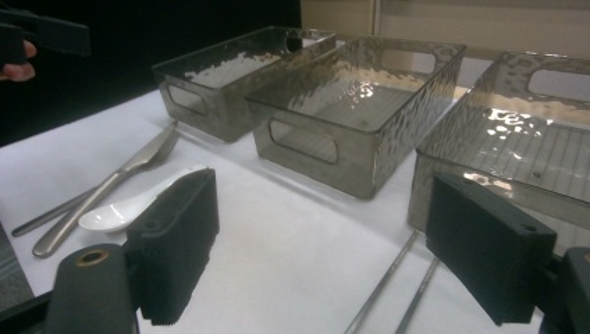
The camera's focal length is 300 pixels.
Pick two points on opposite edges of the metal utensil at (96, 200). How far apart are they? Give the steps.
Real size ≈ 20.4 cm
Edge pixels: (34, 254), (177, 132)
Size in pixels = √((177 - 34)² + (254 - 132)²) = 188 px
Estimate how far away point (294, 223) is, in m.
0.274
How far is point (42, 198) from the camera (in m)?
0.338
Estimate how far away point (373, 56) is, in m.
0.478
